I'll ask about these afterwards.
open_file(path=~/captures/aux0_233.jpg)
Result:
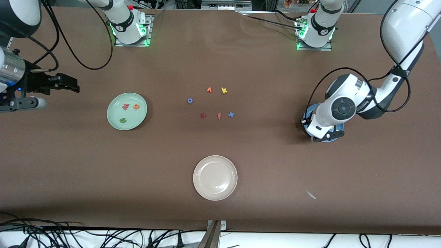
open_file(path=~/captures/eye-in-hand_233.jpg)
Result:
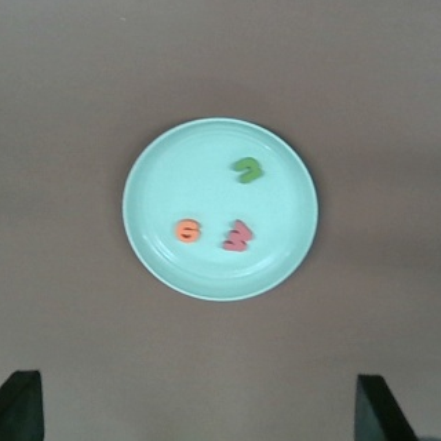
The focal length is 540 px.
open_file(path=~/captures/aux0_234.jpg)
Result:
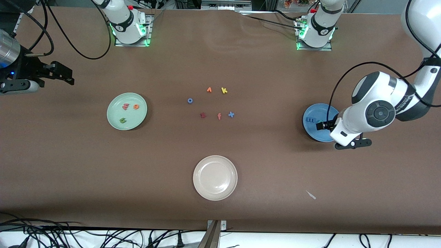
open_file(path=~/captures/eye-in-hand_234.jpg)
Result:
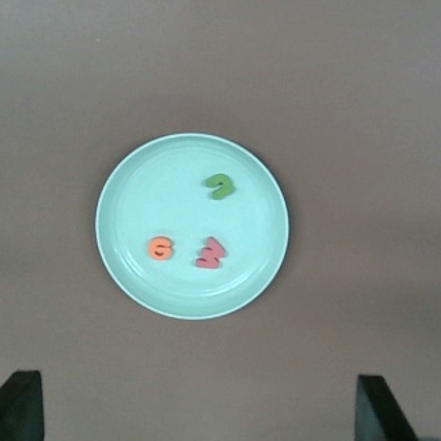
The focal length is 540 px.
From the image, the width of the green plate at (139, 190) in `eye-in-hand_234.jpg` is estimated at 7.8 inches.
